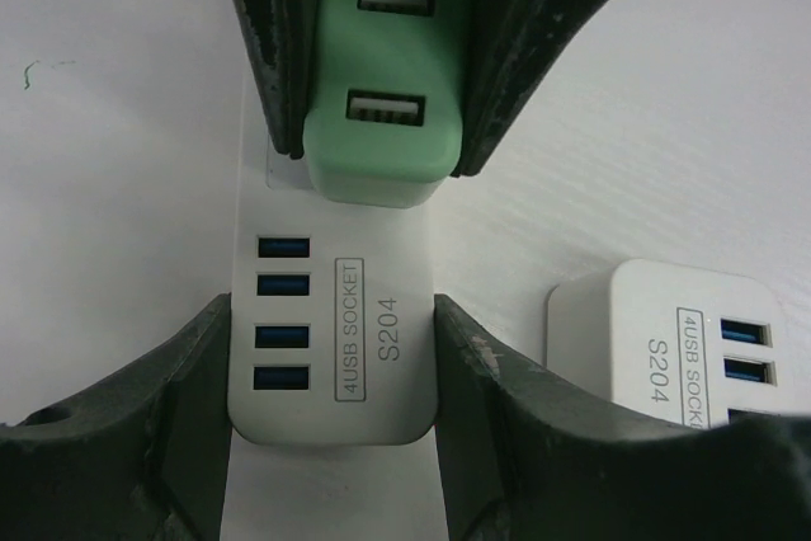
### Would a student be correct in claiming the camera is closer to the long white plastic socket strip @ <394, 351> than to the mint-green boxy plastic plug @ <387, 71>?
no

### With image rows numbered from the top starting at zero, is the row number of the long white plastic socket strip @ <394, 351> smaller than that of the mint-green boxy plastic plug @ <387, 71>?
no

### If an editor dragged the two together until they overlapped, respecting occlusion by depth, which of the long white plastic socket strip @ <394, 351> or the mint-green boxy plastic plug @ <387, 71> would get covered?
the long white plastic socket strip

